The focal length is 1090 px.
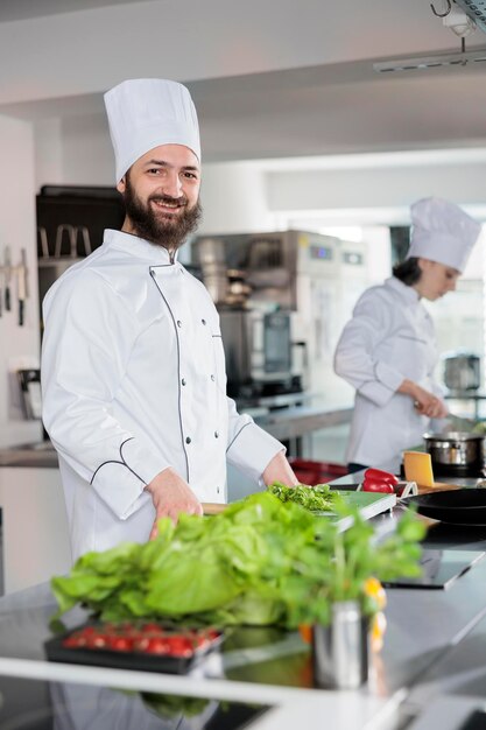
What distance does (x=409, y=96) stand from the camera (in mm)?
6031

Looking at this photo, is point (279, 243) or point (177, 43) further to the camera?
point (279, 243)

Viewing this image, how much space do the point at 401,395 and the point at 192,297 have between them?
1625mm

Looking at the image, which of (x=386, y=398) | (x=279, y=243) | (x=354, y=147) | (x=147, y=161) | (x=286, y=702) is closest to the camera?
(x=286, y=702)

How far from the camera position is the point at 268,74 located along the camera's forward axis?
4219mm

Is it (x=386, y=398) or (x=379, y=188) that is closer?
(x=386, y=398)

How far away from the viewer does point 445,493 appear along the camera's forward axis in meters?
2.34

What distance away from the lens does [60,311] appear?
2268 millimetres

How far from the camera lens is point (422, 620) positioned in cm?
150

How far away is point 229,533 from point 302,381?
734cm

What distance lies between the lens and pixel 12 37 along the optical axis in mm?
4633

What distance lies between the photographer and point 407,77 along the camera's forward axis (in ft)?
14.9

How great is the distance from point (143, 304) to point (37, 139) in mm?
4168

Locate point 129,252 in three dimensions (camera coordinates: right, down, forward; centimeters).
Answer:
(-26, -26, 250)

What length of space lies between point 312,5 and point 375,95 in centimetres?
200

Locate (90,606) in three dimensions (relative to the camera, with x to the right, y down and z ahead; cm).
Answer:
(-19, 31, 139)

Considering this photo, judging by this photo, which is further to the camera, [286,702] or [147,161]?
[147,161]

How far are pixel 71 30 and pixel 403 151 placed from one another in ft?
9.84

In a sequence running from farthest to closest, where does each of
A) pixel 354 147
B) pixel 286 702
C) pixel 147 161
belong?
pixel 354 147 → pixel 147 161 → pixel 286 702

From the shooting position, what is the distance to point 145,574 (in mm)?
1336

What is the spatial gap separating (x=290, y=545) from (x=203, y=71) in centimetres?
333

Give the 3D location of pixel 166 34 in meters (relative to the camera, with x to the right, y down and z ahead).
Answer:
(-0.31, -1.31, 4.32)

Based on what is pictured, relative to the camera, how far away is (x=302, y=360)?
28.7 ft
